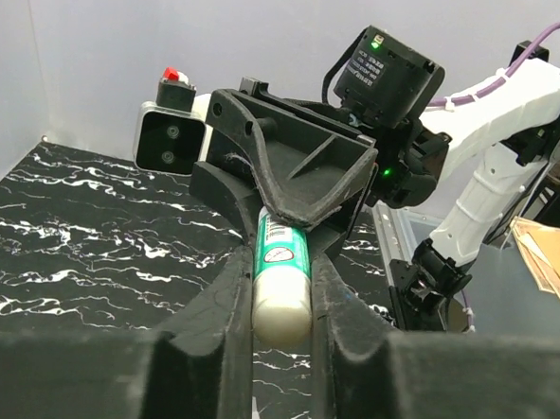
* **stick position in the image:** [282, 284]
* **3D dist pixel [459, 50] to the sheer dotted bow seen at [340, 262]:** not in frame
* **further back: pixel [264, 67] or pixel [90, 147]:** pixel [90, 147]
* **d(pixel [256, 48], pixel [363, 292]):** 0.48 m
